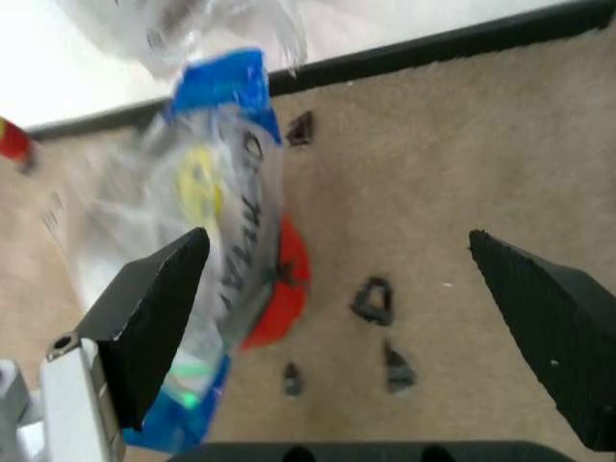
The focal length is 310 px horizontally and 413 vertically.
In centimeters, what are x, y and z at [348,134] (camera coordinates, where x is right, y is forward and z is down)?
(8.2, 58.3, -13.8)

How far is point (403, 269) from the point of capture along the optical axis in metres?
0.503

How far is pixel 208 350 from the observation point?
29.1cm

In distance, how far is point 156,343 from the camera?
86 mm

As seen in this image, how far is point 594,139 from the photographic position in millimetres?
443

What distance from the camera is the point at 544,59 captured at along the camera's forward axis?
485 mm

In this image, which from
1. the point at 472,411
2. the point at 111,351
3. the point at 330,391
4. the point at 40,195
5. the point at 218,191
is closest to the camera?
the point at 111,351

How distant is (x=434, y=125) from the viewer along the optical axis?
0.530 metres

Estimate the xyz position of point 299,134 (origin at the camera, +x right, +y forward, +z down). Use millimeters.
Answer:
(-9, 618, -146)

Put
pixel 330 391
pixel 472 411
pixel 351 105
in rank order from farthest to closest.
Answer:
pixel 351 105 > pixel 330 391 > pixel 472 411

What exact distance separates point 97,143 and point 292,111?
560mm

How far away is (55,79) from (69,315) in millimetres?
393

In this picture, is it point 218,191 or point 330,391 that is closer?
point 218,191

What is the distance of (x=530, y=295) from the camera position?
0.292ft

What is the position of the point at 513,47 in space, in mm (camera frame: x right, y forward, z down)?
(338, 502, -225)

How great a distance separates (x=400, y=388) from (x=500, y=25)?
1.431 feet

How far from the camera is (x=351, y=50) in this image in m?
0.534

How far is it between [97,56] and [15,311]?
22.13 inches

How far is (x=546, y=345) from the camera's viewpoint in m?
0.085

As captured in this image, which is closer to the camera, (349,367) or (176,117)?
(176,117)

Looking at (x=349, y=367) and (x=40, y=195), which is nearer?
(x=349, y=367)

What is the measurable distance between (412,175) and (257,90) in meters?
0.292

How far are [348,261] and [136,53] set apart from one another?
1.302 feet
